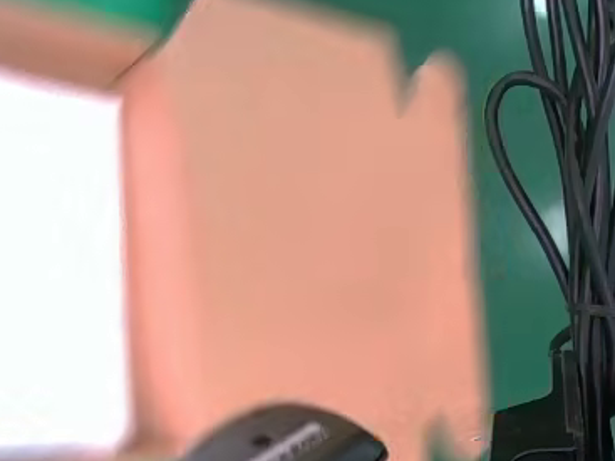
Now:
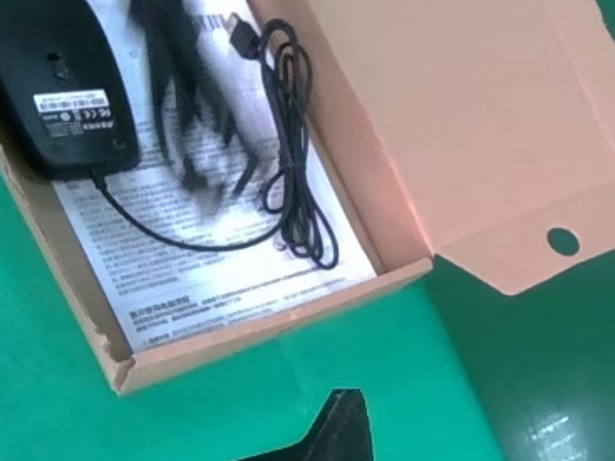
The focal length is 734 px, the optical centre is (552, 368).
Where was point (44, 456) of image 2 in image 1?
out of view
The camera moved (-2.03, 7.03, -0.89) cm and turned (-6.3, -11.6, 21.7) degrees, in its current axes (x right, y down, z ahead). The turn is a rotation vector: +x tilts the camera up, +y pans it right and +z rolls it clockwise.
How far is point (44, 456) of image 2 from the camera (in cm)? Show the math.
In image 1: out of view, so can't triangulate
Depth by eye ≈ 34.4 cm
